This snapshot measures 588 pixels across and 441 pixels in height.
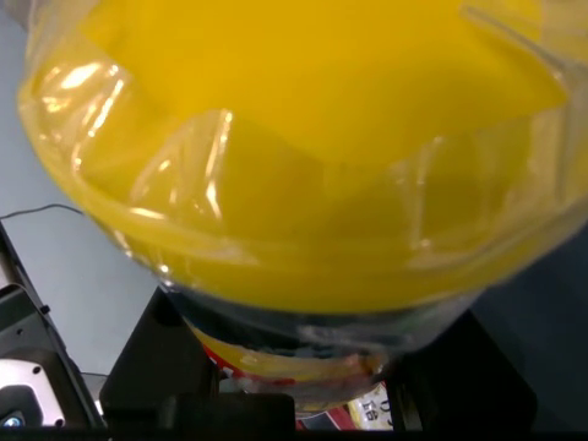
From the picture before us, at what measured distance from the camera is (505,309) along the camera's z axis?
0.22 m

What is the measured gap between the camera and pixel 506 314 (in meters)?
0.21

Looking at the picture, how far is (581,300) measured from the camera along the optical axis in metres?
0.22

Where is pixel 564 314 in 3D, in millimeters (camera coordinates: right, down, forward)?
(135, 47, 214)

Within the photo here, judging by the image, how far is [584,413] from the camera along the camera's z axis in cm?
19.1

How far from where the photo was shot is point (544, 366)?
0.20m

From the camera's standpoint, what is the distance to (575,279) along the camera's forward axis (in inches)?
8.86

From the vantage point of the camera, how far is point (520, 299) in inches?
8.61

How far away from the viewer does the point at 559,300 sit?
0.22 metres

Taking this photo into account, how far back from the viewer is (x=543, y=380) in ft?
0.64
